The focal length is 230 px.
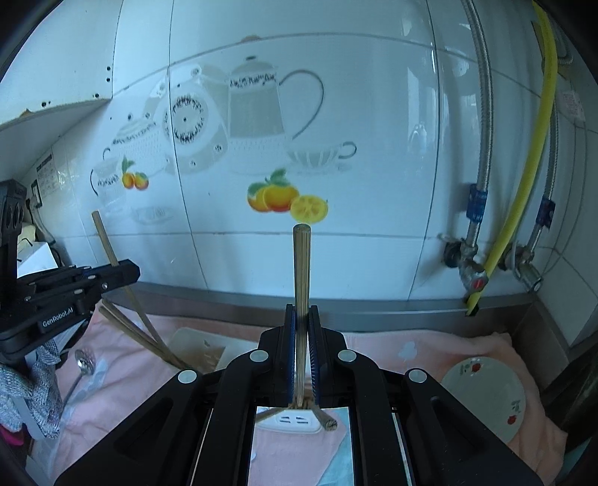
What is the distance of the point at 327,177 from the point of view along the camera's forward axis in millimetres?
253

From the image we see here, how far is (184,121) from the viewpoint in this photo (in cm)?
23.0

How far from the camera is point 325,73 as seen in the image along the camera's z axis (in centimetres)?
18.9

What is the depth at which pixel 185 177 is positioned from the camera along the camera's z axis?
0.271m

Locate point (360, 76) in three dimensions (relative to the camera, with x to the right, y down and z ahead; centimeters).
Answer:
(6.7, -19.1, 18.5)

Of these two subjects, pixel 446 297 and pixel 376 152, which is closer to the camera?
pixel 376 152

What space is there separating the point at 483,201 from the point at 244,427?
29.1 cm

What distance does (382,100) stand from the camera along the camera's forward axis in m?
0.196

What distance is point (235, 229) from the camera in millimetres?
305

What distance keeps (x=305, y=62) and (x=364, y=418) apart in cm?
28.6

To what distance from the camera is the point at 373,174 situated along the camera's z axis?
24.4cm

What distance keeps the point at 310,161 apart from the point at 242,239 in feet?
0.461

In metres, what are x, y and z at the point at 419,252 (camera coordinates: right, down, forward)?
(0.166, -0.003, 0.285)

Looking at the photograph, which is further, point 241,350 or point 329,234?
point 329,234

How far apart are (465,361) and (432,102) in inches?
15.64

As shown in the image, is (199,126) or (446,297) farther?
(446,297)

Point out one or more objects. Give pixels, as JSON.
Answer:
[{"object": "upright chopstick", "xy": [301, 269]}, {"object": "flowered plate", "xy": [486, 396]}, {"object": "spoon", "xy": [84, 365]}, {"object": "slanted chopstick", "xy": [106, 239]}]

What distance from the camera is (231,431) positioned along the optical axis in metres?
0.045
